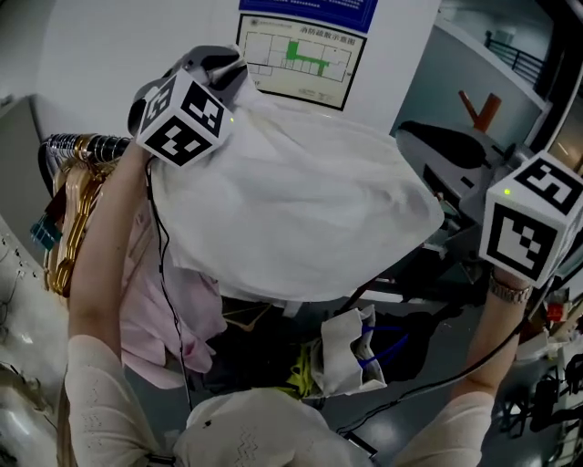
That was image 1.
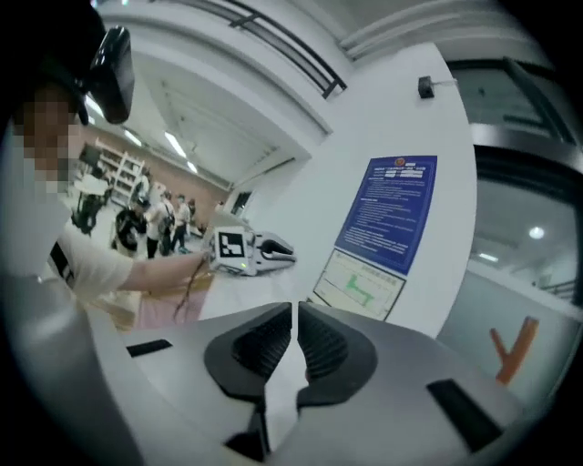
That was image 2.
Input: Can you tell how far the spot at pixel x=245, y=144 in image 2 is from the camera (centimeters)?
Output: 187 cm
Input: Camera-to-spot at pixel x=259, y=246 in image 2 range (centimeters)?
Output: 32 cm
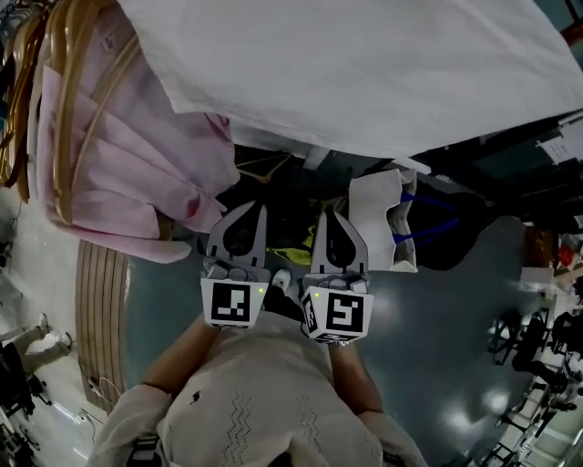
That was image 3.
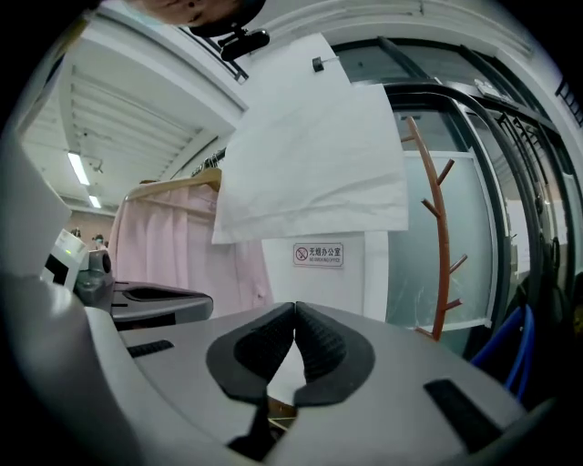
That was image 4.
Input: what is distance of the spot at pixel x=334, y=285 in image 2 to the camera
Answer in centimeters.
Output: 50 cm
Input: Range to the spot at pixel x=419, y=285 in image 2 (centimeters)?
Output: 29 cm
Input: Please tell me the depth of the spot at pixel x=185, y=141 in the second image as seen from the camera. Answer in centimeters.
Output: 227 cm
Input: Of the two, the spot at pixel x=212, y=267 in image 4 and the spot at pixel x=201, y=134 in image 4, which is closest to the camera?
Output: the spot at pixel x=212, y=267 in image 4
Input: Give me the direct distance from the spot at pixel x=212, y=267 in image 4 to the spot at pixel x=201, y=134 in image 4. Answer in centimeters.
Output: 183 cm
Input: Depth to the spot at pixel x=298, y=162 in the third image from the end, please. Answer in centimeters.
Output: 124 cm
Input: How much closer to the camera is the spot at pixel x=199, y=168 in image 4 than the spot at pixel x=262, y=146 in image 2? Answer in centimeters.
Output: 133 cm
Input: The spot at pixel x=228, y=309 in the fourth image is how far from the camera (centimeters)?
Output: 38 cm
